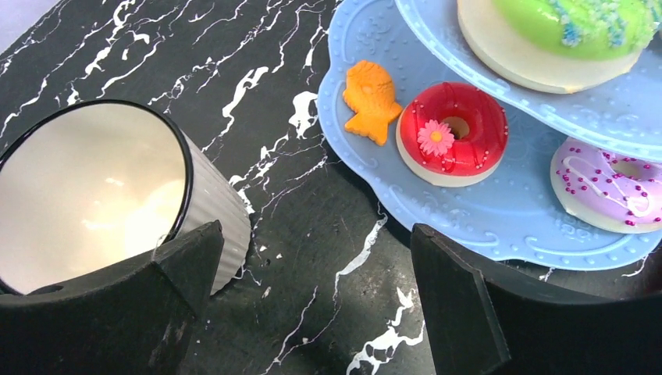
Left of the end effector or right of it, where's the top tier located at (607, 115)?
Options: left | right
right
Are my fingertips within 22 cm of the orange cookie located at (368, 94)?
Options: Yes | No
Yes
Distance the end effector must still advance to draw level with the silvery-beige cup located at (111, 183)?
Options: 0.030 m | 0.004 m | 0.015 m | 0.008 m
0.030 m
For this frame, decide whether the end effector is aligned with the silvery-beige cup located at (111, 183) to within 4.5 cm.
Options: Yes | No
No
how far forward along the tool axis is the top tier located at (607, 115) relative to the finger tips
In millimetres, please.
9 mm
